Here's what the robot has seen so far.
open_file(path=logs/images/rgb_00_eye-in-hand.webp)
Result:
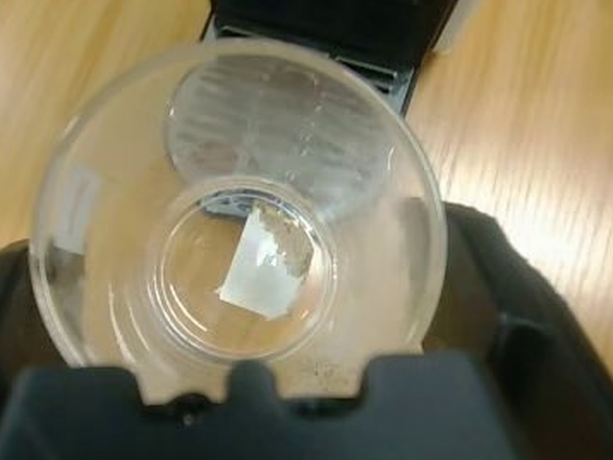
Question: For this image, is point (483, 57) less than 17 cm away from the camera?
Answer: Nope

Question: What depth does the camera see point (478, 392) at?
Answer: The distance from the camera to point (478, 392) comes out to 5.7 cm.

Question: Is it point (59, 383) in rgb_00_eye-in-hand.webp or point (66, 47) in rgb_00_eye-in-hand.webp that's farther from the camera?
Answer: Of the two, point (59, 383) in rgb_00_eye-in-hand.webp and point (66, 47) in rgb_00_eye-in-hand.webp, the farther is point (66, 47) in rgb_00_eye-in-hand.webp.

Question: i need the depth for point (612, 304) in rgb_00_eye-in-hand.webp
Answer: The picture puts point (612, 304) in rgb_00_eye-in-hand.webp at a depth of 21.2 cm.

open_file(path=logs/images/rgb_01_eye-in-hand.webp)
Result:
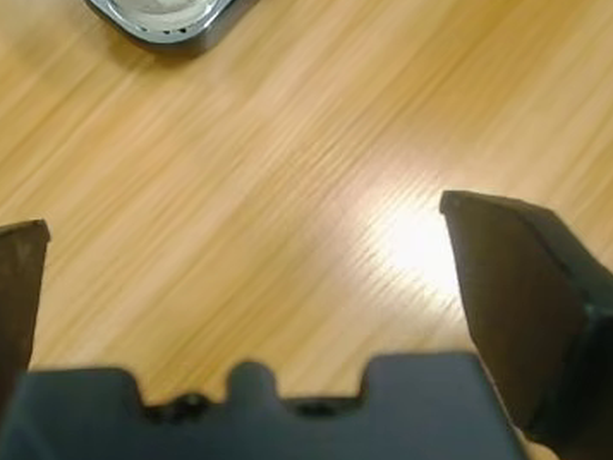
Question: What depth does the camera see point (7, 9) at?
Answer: Along the camera's viewing axis, point (7, 9) is 27.7 cm out.

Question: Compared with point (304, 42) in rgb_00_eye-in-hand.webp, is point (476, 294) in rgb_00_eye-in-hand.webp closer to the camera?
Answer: Yep

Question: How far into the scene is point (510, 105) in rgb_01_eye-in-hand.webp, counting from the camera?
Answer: The range from the camera to point (510, 105) in rgb_01_eye-in-hand.webp is 30.3 cm.

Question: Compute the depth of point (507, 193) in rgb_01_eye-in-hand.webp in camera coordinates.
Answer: Measured from the camera, point (507, 193) in rgb_01_eye-in-hand.webp is 29.2 cm away.

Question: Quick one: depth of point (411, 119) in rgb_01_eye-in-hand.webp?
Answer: Point (411, 119) in rgb_01_eye-in-hand.webp sits 29.4 cm from the camera.

